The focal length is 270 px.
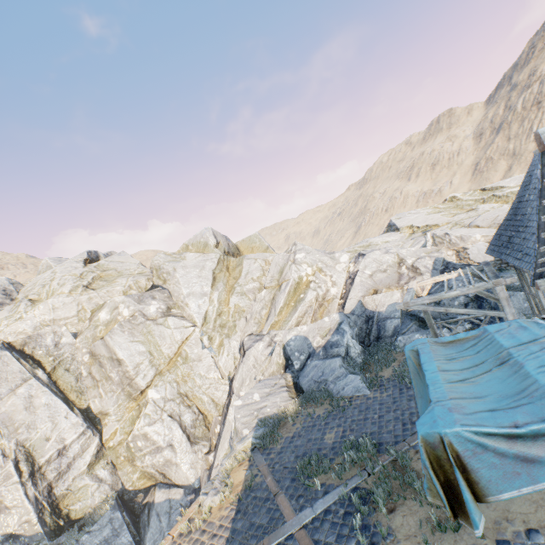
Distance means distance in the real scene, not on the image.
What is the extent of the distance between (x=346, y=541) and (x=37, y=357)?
80.0 feet

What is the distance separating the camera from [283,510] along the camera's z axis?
7285mm

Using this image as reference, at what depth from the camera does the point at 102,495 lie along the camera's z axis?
17453 millimetres

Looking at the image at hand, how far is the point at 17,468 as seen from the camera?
54.4 feet

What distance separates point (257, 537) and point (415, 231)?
84.1 feet

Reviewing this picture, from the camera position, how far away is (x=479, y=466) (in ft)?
11.9

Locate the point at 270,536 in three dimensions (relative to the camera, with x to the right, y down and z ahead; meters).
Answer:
(-0.05, 6.49, 6.69)

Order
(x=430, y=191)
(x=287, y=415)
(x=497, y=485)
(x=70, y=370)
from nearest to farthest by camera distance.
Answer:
(x=497, y=485) < (x=287, y=415) < (x=70, y=370) < (x=430, y=191)

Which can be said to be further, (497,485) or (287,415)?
(287,415)

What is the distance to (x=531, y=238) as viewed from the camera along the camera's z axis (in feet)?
26.5

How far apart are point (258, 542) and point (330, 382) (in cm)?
676

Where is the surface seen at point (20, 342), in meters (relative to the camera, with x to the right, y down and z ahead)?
(-19.33, 5.38, 20.86)

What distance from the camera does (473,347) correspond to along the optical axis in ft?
18.4

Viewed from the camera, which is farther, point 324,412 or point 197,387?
point 197,387

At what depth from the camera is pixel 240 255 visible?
30250 mm

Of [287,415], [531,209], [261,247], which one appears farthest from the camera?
[261,247]

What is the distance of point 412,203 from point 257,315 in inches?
2901

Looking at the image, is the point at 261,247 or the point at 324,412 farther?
the point at 261,247

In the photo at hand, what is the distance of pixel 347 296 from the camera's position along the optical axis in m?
17.9

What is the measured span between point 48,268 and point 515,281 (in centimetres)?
3842

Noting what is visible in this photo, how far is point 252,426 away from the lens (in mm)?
11531

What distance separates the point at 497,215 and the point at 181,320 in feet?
78.3

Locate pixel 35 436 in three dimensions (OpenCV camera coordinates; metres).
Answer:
(-15.46, 10.69, 17.77)
